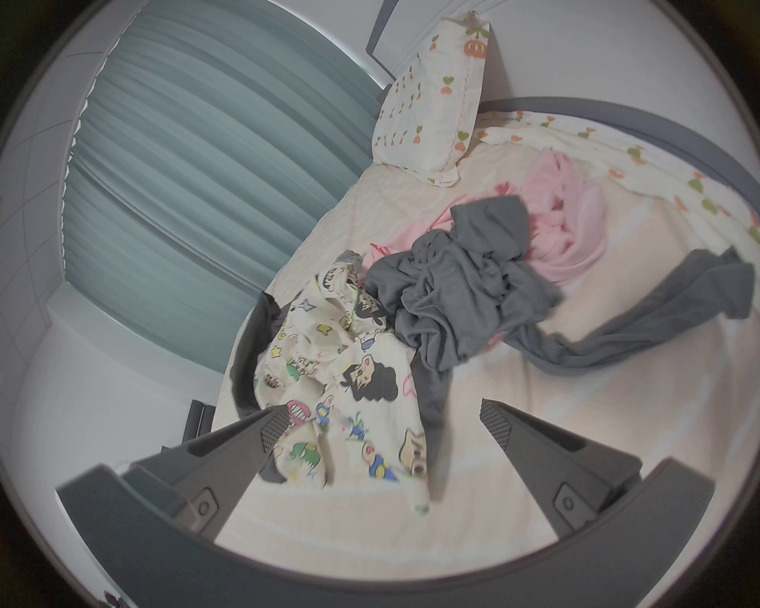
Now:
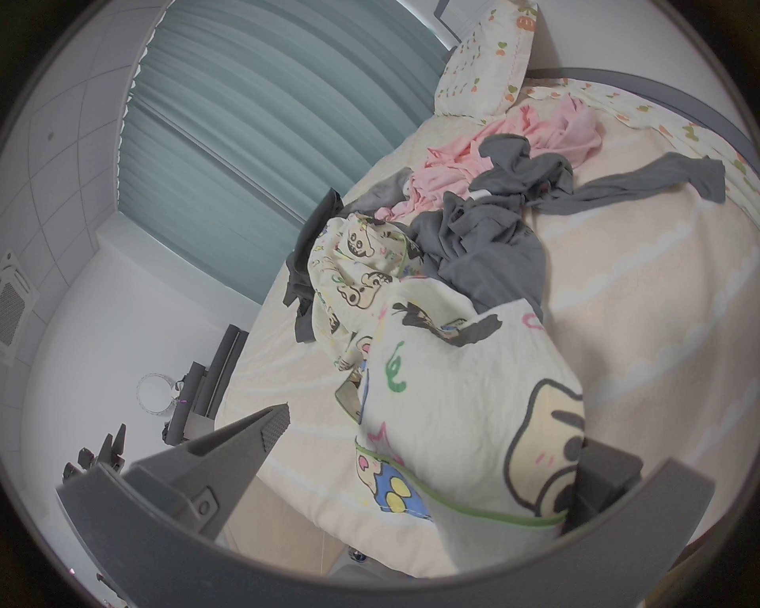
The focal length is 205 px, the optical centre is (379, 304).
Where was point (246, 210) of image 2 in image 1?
[191, 279]
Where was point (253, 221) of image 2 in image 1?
[200, 290]
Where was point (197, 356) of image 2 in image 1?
[165, 440]
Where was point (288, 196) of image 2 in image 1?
[233, 261]
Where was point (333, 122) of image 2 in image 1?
[269, 179]
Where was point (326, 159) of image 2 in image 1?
[267, 219]
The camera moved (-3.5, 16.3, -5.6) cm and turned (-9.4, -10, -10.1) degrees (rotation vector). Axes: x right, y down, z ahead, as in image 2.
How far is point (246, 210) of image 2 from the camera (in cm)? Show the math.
Match in image 1: (191, 279)
Lens distortion: too large to triangulate
Estimated depth ≈ 159.7 cm
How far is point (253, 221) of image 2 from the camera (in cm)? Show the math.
Match in image 1: (200, 290)
Lens distortion: too large to triangulate
Estimated depth ≈ 169.7 cm
